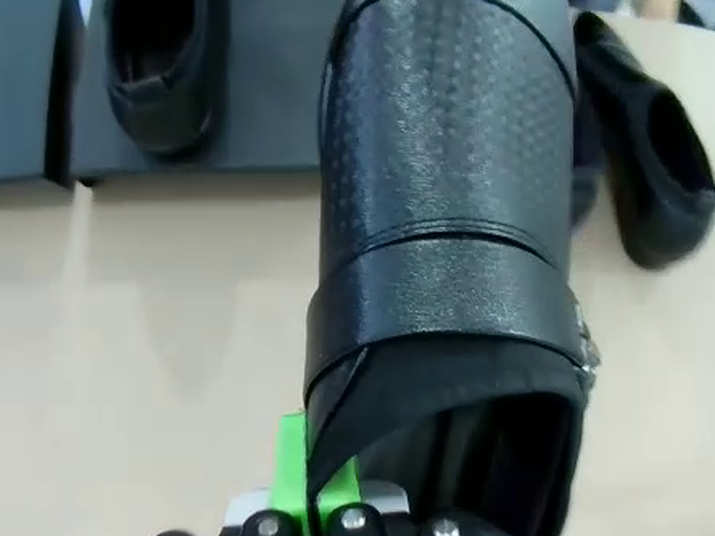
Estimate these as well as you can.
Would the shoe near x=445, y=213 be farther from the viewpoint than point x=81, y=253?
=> No
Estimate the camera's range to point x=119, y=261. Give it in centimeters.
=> Around 44.2 centimeters
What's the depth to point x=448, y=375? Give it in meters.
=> Around 0.111 meters
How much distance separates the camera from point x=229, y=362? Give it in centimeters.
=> Around 42.1 centimeters
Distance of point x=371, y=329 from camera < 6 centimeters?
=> No
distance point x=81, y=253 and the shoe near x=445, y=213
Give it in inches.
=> Around 15.8 inches
